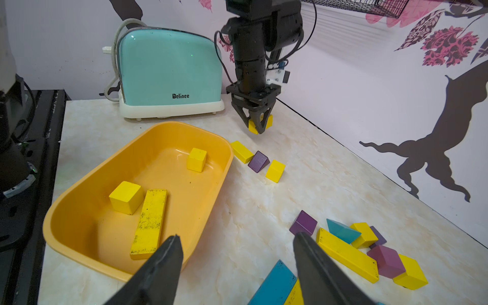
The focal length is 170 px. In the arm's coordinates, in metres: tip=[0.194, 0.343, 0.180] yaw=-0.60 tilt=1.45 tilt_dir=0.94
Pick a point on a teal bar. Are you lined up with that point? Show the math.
Teal bar: pixel (274, 287)
Going straight down, the gripper lands: below the picture
Offset right in the picture ≈ 0.079 m
Offset up in the picture ≈ 0.036 m
Picture right, in the arm's axes = (cos(yaw), sin(yaw)) = (cos(-0.60), sin(-0.60)) = (0.825, -0.565)
Picture up, in the arm's axes = (-sin(yaw), cos(yaw)) = (0.565, 0.825)
Move = offset right × picture right + offset up × picture up = 0.079 × (0.825, -0.565) + 0.036 × (0.565, 0.825) = (0.086, -0.015) m
Goal = tip + move = (0.194, 0.343) + (0.086, -0.015) = (0.280, 0.328) m
Length of the move = √(0.086² + (-0.015)²) = 0.087 m
Lined up (within 0.02 m)? 0.087 ≥ 0.02, so no
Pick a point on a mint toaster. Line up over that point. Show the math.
Mint toaster: pixel (169, 71)
Going straight down, the gripper lands: below the picture
Offset right in the picture ≈ -0.161 m
Offset up in the picture ≈ 0.376 m
Picture right, in the arm's axes = (cos(yaw), sin(yaw)) = (cos(-0.60), sin(-0.60)) = (0.825, -0.565)
Picture up, in the arm's axes = (-sin(yaw), cos(yaw)) = (0.565, 0.825)
Move = offset right × picture right + offset up × picture up = -0.161 × (0.825, -0.565) + 0.376 × (0.565, 0.825) = (0.080, 0.401) m
Goal = tip + move = (0.194, 0.343) + (0.080, 0.401) = (0.274, 0.744) m
Length of the move = √(0.080² + 0.401²) = 0.409 m
Lined up to begin with (within 0.02 m)? 0.409 ≥ 0.02, so no
